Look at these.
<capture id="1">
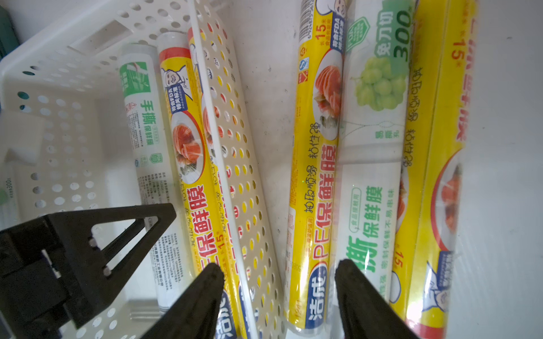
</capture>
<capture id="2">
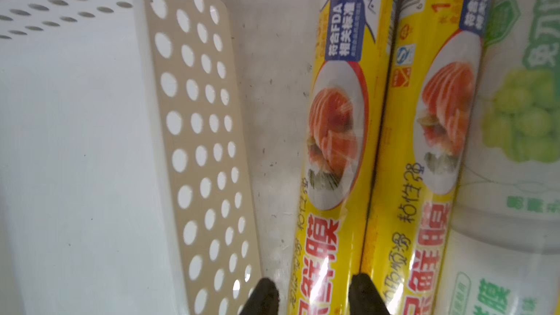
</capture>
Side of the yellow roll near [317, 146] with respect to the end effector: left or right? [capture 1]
right
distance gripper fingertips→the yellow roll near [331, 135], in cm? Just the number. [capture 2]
6.5
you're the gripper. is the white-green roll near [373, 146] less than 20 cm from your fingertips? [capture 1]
yes
